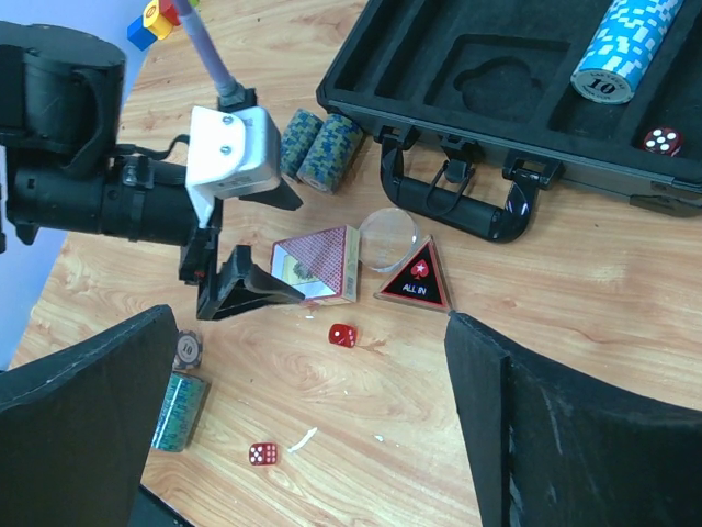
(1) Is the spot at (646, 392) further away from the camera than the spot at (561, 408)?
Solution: Yes
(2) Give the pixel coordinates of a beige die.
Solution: Not in this picture
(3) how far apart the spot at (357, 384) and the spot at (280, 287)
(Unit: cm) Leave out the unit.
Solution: 10.5
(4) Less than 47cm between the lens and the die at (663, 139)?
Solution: Yes
